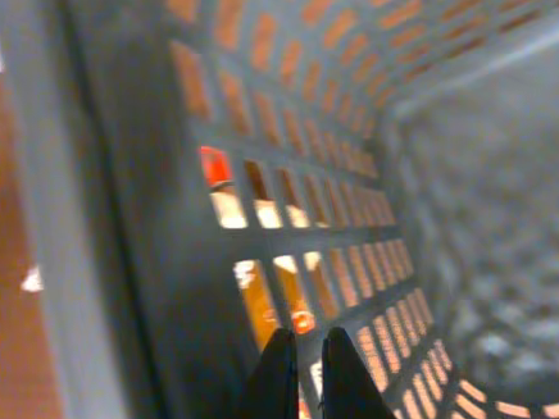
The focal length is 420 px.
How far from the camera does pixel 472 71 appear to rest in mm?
283

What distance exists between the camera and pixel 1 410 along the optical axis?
50.1 cm

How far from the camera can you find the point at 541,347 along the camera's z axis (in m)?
0.259

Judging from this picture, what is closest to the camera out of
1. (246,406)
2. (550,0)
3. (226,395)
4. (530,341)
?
(246,406)

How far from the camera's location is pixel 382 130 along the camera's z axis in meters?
0.303

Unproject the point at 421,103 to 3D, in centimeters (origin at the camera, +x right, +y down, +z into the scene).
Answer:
(10.5, -7.9, 29.8)

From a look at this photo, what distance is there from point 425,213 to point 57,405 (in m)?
0.432

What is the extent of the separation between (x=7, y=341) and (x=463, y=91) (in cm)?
54.4

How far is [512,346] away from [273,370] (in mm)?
259

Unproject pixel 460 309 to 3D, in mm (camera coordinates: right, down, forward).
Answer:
(127, 70, 280)

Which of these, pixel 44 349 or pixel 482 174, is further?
pixel 44 349

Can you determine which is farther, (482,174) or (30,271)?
(30,271)

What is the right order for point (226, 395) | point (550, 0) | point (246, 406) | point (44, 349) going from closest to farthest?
point (246, 406)
point (226, 395)
point (550, 0)
point (44, 349)

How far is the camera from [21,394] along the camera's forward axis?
491 millimetres

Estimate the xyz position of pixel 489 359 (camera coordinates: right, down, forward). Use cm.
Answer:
(14.4, 10.3, 27.1)

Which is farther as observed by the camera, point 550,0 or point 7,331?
point 7,331

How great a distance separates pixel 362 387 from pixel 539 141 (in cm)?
26.9

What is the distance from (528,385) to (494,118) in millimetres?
183

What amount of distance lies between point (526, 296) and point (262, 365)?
0.257 meters

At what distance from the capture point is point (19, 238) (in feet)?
1.677

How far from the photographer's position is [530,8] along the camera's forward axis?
0.244 m

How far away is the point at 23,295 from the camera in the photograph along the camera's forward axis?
1.643 feet

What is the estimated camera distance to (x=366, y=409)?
0.059 metres
